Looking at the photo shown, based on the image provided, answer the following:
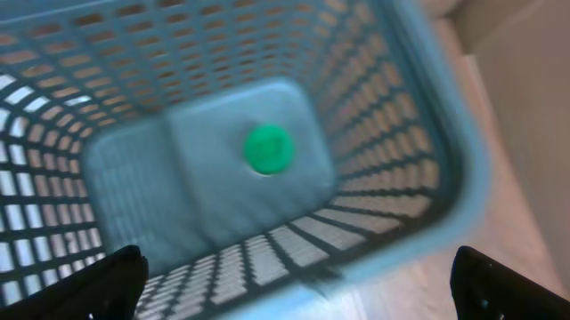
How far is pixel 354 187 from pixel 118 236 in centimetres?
34.2

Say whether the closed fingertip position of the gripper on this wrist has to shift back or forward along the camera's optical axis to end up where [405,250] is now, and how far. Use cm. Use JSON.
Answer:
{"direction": "forward", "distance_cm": 10.8}

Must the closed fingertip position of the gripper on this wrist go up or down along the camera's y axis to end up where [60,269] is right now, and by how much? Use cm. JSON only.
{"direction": "down", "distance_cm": 8.3}

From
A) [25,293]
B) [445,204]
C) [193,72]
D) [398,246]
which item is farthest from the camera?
[193,72]

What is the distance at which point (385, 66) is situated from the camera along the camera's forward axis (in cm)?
28.9

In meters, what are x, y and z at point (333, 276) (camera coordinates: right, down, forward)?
(0.032, 0.077, 0.193)

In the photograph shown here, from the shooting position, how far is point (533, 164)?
54.4cm

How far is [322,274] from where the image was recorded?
19.5 centimetres

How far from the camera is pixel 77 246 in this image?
34.4 centimetres

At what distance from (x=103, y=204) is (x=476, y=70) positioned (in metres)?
0.735

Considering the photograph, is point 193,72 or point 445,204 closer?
point 445,204

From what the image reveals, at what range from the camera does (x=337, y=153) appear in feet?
1.465

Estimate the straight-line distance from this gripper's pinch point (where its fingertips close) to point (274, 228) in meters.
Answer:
0.354

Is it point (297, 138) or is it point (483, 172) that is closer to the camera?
point (483, 172)

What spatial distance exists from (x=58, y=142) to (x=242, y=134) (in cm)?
24.5

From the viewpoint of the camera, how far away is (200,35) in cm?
32.4

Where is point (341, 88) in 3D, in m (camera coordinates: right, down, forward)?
(0.073, -0.095, 0.380)

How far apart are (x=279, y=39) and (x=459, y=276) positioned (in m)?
0.364

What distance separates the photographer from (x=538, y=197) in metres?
0.546

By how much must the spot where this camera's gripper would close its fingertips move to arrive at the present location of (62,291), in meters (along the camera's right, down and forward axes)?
(-0.050, -0.004, -0.029)

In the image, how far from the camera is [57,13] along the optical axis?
230mm

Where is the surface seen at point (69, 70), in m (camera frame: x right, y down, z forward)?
(-0.225, -0.094, 0.297)

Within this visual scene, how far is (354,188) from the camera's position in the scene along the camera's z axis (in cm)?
40.5

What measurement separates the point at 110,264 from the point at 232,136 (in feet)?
1.276

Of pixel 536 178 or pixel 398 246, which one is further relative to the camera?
pixel 536 178

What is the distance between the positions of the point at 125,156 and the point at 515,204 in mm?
702

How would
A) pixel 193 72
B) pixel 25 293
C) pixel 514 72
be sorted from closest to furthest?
1. pixel 25 293
2. pixel 193 72
3. pixel 514 72
